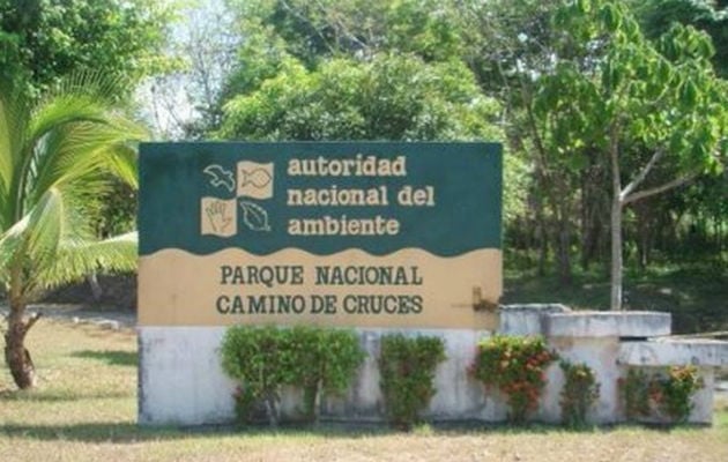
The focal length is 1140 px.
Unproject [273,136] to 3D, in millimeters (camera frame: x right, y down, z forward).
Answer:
(-1152, -1196, 14484)

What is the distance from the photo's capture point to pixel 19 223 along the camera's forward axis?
436 inches

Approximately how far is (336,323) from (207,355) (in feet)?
3.69

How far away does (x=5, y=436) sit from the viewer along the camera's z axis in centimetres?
902

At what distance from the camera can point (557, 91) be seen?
12859 millimetres

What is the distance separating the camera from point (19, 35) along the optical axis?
1401 cm

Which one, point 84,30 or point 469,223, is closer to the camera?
point 469,223

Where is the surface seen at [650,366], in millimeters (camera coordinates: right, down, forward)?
(2382, 1131, 9500)

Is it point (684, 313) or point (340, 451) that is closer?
point (340, 451)

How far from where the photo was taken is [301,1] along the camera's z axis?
27.8 m

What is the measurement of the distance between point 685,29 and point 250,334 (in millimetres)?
6501

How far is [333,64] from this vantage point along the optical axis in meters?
15.1

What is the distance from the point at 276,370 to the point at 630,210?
21.9 meters

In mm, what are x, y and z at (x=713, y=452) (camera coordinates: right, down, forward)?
(2562, 1622, 8359)

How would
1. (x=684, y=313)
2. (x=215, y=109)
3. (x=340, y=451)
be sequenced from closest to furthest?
(x=340, y=451) < (x=684, y=313) < (x=215, y=109)

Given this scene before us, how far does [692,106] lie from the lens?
12234 mm

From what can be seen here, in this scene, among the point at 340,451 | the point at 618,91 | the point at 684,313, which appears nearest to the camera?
the point at 340,451

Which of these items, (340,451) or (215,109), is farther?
(215,109)

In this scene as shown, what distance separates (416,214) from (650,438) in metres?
2.63

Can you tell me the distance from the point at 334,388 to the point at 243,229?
1.56 m

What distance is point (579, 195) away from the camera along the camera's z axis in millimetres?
27875

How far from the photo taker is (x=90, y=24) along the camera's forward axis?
15.1 metres

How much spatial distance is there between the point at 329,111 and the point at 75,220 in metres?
4.23
